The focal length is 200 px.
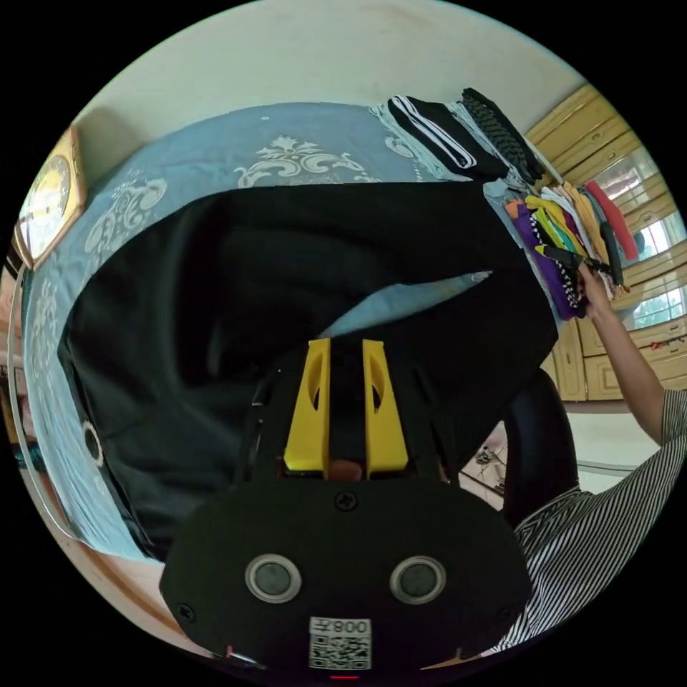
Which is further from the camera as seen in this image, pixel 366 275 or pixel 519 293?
pixel 519 293

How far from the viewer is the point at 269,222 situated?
0.981 feet

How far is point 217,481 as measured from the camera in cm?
21.5

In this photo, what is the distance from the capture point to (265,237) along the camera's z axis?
29.3 cm

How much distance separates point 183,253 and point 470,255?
61.1 cm

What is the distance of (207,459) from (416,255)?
50.3cm

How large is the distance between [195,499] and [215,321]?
27.3cm

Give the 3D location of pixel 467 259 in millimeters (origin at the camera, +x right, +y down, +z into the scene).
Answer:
(297, -217, 409)

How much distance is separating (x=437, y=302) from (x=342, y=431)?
29.7 centimetres

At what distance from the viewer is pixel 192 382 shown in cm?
21.5

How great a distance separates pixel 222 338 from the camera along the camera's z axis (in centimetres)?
24.9

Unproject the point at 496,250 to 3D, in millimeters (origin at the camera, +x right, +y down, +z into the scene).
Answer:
(447, -292, 453)

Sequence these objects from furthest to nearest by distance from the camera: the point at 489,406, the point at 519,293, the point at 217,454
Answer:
the point at 519,293
the point at 489,406
the point at 217,454

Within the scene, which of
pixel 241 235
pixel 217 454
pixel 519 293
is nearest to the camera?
pixel 217 454

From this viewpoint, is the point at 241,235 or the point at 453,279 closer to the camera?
the point at 241,235

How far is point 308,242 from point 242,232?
0.390 ft

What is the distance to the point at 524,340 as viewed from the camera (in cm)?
41.7

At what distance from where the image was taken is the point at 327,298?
307 millimetres

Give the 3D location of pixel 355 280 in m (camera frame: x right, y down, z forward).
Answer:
(0.015, -0.112, 0.320)

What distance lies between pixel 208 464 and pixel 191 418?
71mm

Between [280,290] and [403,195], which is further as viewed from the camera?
[403,195]

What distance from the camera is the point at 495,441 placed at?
1.166 metres

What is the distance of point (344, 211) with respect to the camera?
34.3 cm
